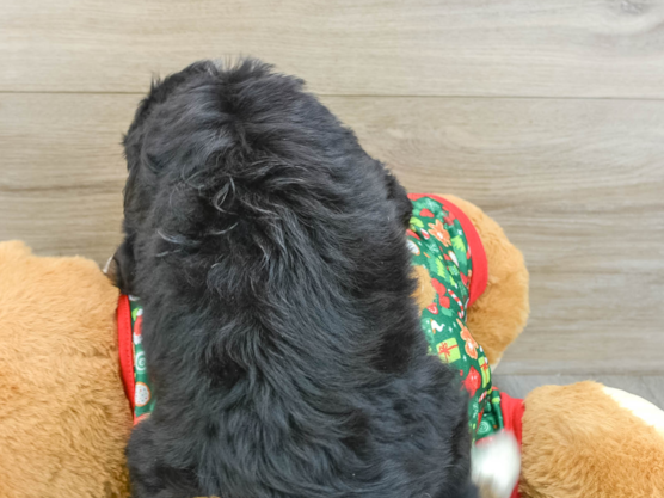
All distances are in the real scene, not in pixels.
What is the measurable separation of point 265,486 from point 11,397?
263 mm

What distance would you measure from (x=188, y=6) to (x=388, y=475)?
21.8 inches

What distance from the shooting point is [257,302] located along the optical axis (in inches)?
21.4

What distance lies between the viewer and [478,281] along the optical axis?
0.85 m

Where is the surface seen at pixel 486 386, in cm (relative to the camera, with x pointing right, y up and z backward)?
(14, -13, -73)

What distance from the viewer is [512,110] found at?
910 mm

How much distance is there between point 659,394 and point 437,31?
21.4 inches

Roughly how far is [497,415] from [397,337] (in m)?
0.21

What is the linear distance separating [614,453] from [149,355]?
414 millimetres

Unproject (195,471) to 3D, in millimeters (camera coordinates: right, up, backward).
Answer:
(-99, -161, -558)

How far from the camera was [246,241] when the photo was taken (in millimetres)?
553

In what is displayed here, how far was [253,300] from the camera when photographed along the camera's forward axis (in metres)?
0.54

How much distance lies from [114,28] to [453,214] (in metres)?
0.42

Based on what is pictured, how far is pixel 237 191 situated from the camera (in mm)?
561

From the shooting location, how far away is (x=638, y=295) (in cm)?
101

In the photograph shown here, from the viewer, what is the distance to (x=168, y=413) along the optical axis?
57cm

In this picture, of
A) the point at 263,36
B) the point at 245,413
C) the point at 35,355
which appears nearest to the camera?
the point at 245,413

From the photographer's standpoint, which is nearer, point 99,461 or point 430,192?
point 99,461

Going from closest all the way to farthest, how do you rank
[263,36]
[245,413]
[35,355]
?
[245,413] → [35,355] → [263,36]

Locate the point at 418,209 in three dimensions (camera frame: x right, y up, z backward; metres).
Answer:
(0.09, 0.04, -0.81)

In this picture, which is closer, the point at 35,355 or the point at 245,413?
the point at 245,413

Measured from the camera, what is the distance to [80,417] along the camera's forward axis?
2.22 ft
